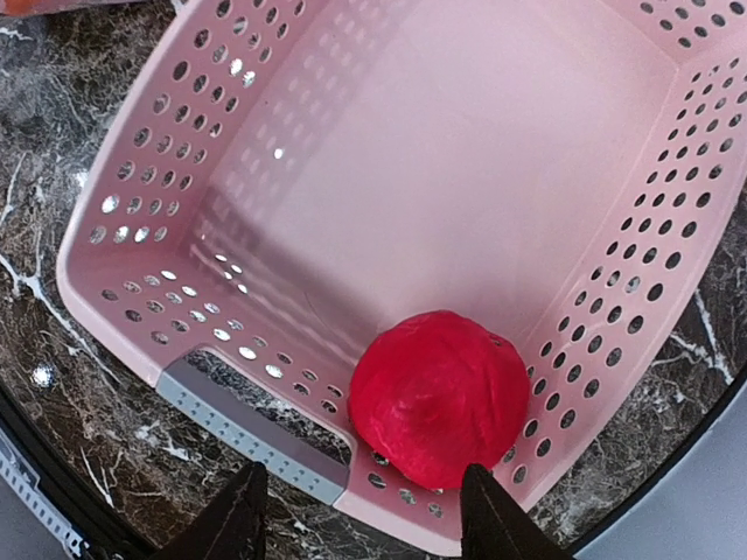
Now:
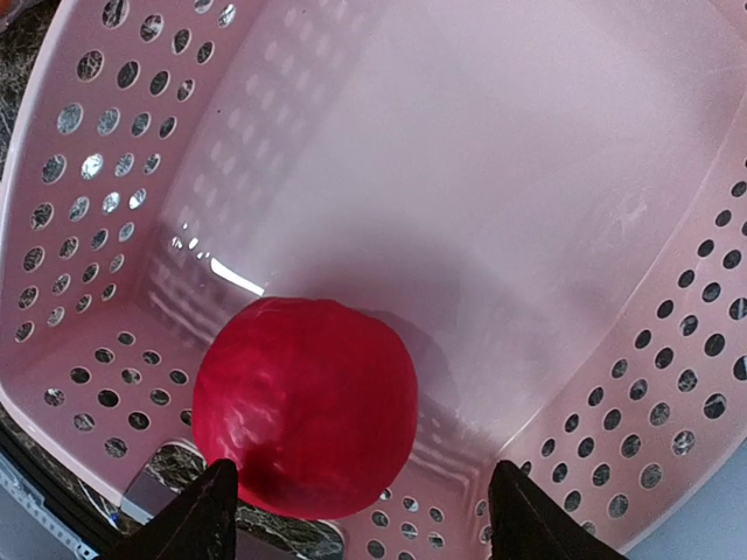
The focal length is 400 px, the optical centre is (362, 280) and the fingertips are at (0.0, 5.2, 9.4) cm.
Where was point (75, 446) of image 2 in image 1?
[125, 329]
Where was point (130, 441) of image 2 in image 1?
[170, 337]
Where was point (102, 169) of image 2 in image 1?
[186, 120]
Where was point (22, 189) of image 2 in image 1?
[138, 110]
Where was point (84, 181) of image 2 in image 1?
[173, 124]
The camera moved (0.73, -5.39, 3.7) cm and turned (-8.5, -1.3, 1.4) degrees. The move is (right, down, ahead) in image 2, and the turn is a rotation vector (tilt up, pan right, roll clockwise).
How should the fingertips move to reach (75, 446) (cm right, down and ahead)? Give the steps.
In image 1: (125, 329)
Lens distortion: too large to triangulate
Depth by eye: about 10.1 cm
Right of the camera: about -9.5 cm
Down from the camera: about 5.5 cm
Offset = (right, down, depth) - fingertips = (-9.5, 5.5, 10.1) - (0.0, 5.2, 9.4) = (-9.5, 0.3, 0.7) cm
Between the fingers? no
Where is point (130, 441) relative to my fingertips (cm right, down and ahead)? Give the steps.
In image 1: (170, 337)
Lens distortion: too large to triangulate
Depth by eye: about 11.6 cm
Right of the camera: about -8.1 cm
Down from the camera: about 5.6 cm
Offset = (right, down, depth) - fingertips = (-8.1, 5.6, 11.6) - (0.0, 5.2, 9.4) = (-8.1, 0.4, 2.2) cm
Between the fingers? no
